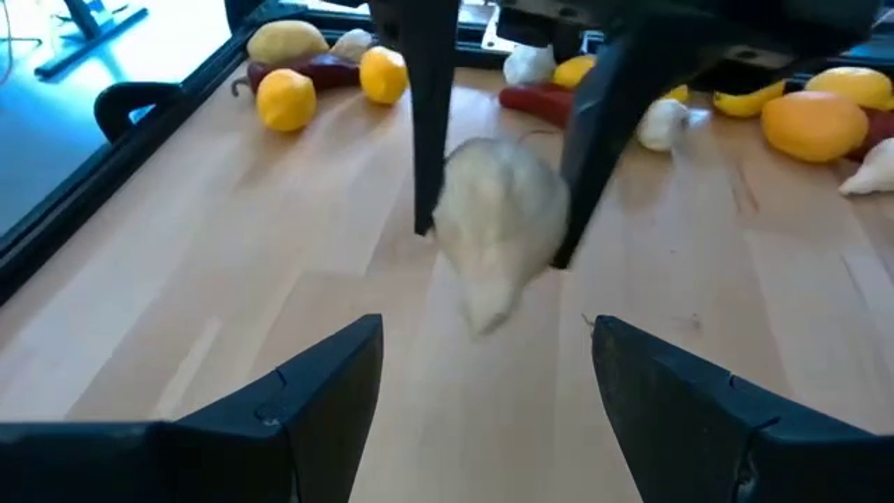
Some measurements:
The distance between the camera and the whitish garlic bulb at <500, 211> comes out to 123 mm.
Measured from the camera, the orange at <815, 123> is 386 mm away.
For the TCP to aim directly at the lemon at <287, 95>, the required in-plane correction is 164 mm left and 53 mm up.
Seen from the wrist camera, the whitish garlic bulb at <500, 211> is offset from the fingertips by 3 mm right.
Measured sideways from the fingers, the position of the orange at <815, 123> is 303 mm right.
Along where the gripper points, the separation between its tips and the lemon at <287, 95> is 347 mm.
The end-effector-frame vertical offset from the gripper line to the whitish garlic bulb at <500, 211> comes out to 25 mm up.
